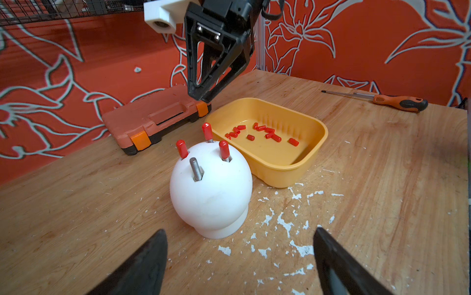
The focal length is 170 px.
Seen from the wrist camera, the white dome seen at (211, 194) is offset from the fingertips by 3 cm to the left.
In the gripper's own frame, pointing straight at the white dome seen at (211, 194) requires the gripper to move down.
